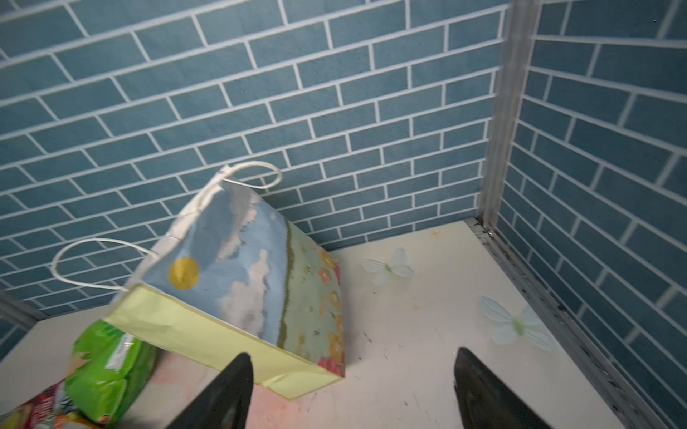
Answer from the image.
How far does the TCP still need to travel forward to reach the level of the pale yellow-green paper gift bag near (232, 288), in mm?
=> Close to 138 millimeters.
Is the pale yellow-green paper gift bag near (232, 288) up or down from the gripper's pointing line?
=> Move down.
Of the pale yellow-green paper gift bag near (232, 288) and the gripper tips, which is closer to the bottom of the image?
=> The gripper tips are closer to the bottom edge than the pale yellow-green paper gift bag near (232, 288).
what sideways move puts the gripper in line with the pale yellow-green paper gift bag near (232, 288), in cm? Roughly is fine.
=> Roughly 12 centimeters to the left.
